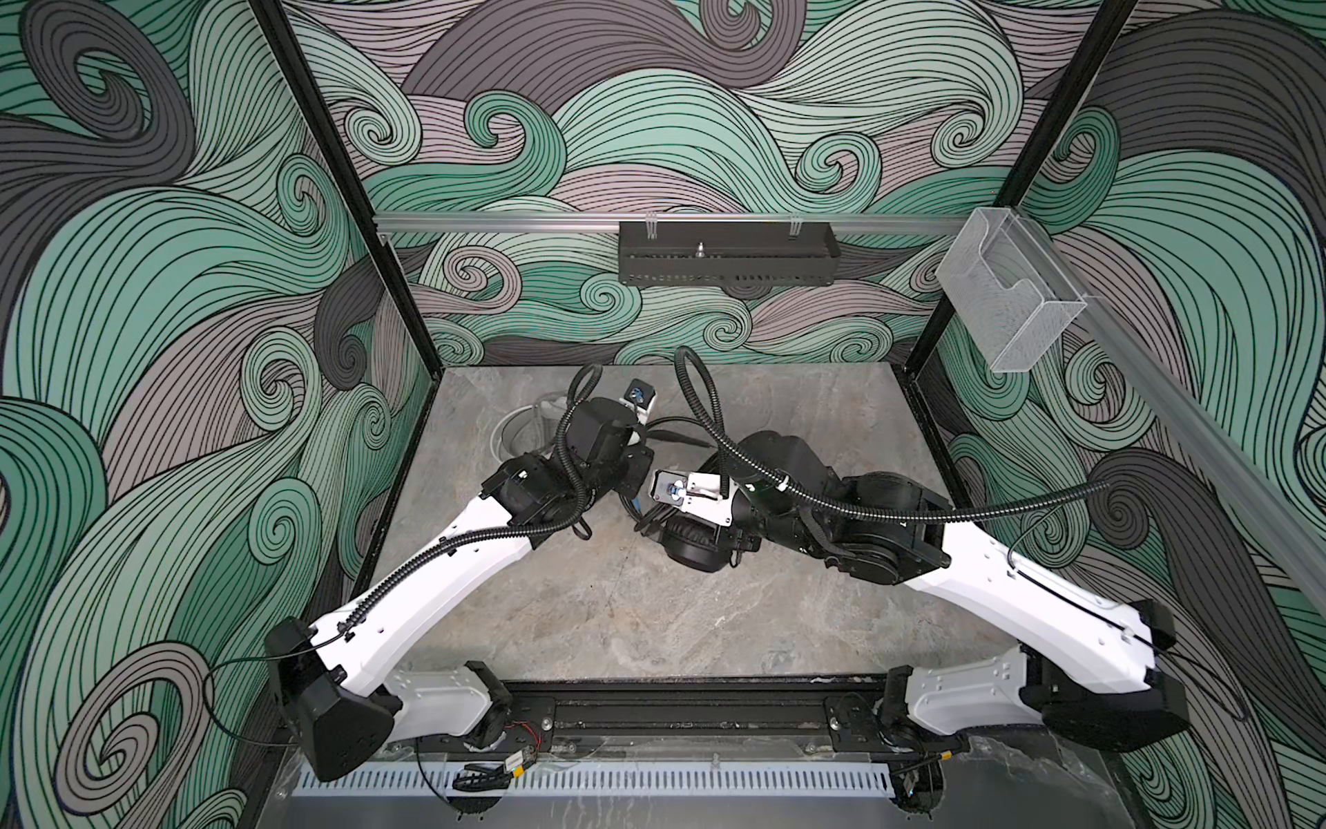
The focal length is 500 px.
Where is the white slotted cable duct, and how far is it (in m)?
(598, 780), 0.710 m
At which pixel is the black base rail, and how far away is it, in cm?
(548, 716), 75.2 cm
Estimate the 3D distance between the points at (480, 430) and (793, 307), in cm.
77.1
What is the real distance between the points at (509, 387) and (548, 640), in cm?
60.4
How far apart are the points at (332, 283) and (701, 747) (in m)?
0.98
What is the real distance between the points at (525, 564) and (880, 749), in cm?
62.9
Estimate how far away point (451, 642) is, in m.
0.83
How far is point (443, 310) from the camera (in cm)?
117.4
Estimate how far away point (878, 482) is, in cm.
42.7
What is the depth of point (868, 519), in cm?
40.4
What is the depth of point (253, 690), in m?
0.70
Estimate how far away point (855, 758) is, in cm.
71.7
